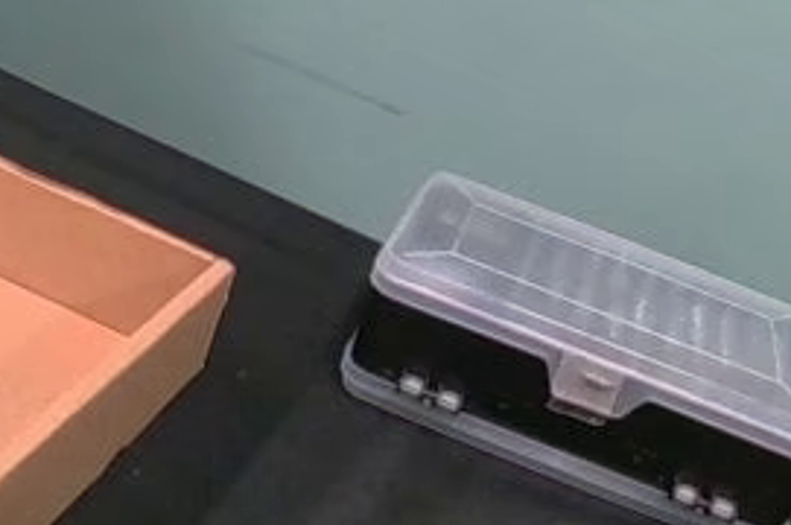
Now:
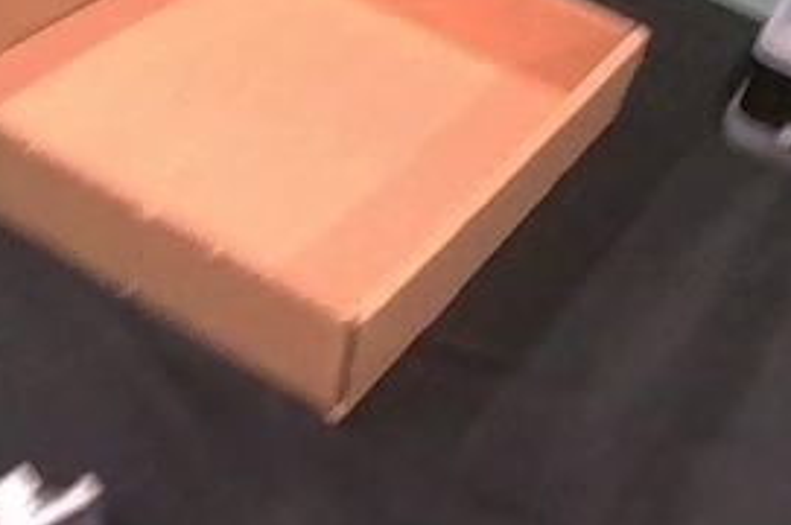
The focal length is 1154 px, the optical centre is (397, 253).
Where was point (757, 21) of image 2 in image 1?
[374, 248]
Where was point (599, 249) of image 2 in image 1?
out of view
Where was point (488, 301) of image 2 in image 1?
out of view
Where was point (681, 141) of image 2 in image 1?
[286, 394]
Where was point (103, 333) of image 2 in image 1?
out of view
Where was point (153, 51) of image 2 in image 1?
out of view
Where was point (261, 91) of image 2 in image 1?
out of view
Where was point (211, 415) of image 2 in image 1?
out of view
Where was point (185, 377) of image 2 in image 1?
out of view
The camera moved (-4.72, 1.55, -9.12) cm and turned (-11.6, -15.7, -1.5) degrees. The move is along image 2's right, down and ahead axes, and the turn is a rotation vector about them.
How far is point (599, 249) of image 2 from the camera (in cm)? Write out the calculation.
Match in image 1: out of view, so can't triangulate
Estimated depth ≈ 40.3 cm
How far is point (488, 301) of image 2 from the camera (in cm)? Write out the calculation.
Match in image 1: out of view, so can't triangulate
Estimated depth ≈ 37.4 cm
